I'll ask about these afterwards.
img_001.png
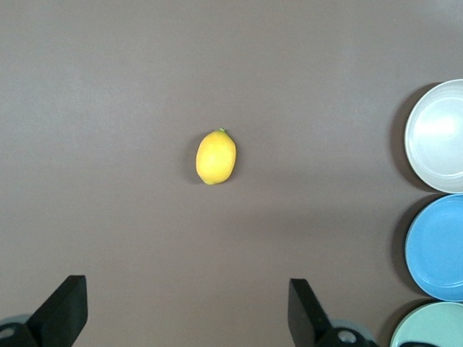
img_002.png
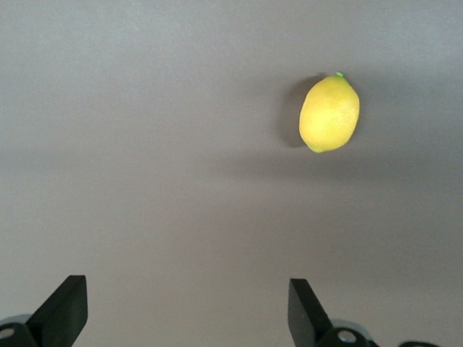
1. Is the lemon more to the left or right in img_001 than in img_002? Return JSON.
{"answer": "left"}
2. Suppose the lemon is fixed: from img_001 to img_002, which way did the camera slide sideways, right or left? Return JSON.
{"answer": "left"}
